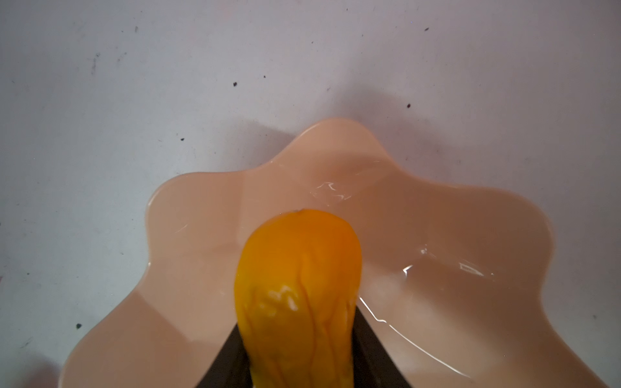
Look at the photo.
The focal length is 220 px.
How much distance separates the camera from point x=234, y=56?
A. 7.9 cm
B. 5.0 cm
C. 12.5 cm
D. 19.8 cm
D.
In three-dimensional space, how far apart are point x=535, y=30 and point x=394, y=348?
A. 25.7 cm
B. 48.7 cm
A.
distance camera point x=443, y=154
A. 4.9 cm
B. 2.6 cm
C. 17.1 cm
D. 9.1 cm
C.
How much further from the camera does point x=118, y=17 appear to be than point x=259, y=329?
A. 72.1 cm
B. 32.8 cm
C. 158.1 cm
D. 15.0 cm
D.
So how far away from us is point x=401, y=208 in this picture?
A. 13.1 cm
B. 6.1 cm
A.
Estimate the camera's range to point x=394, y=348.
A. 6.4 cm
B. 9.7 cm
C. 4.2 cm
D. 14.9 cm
D.
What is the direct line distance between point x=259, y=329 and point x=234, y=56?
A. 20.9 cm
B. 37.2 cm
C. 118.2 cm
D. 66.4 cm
A.
